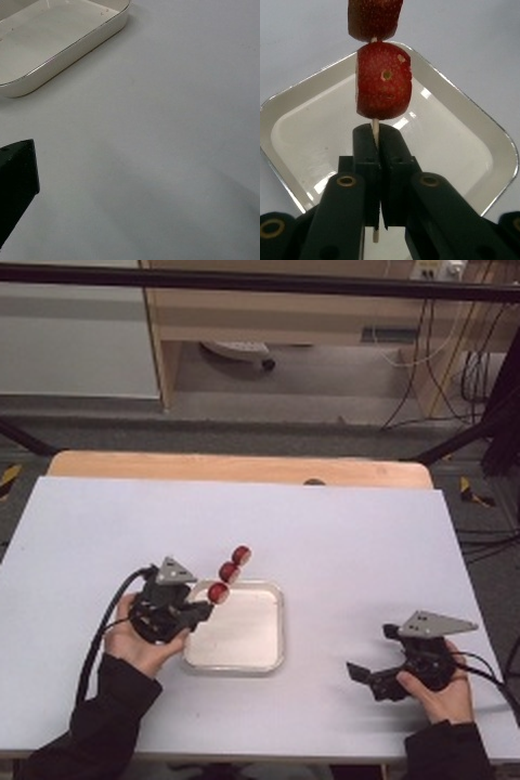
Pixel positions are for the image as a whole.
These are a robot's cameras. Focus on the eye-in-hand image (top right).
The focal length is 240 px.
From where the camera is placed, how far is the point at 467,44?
0.262m

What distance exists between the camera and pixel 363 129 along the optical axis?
0.103 meters

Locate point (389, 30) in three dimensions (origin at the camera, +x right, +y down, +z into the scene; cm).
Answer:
(-0.1, -4.0, 9.7)

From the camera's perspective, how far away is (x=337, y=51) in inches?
8.41

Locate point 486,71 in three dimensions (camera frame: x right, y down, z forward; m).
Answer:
(0.094, -0.058, 0.250)

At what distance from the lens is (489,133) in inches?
7.88

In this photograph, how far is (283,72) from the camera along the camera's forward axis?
0.188 m

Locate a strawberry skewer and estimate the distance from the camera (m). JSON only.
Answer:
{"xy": [382, 81], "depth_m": 0.084}

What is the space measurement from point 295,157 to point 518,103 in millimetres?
205

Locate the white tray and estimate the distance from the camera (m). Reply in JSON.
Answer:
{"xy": [284, 103], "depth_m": 0.164}

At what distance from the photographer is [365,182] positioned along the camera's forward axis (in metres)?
0.071

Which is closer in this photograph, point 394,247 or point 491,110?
point 394,247

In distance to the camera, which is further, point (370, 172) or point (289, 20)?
point (289, 20)

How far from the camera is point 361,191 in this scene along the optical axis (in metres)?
0.067

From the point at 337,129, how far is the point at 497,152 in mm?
125

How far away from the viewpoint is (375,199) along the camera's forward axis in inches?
3.13

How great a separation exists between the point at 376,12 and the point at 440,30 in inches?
7.58

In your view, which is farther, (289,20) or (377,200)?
(289,20)

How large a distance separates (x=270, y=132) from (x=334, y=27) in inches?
5.03
